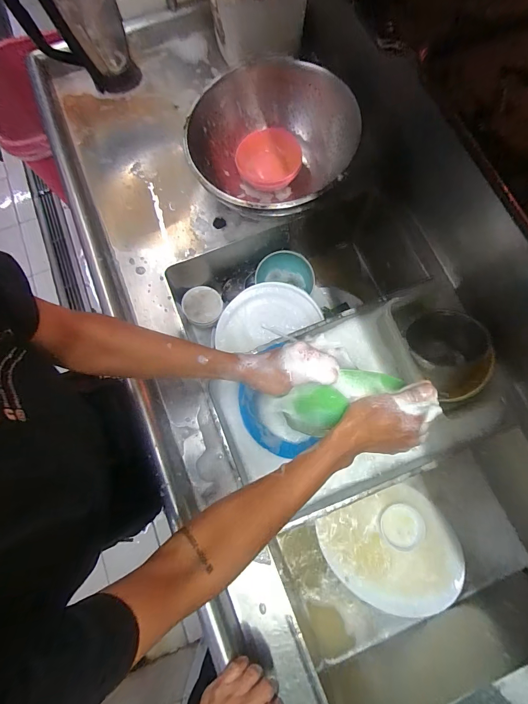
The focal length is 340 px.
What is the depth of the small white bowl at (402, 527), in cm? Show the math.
Edge pixels: (402, 503), (402, 550)
Physical size ≈ 11.0 cm
Apparent size = 550 - 503 = 47 px
Depth = focal length · physical size / apparent size = 340 · 11.0 / 47 = 79.6 cm
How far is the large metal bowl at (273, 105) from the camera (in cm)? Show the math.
Edge pixels: (184, 136), (361, 136)
Physical size ≈ 36.5 cm
Apparent size = 361 - 184 = 177 px
Depth = focal length · physical size / apparent size = 340 · 36.5 / 177 = 70.1 cm
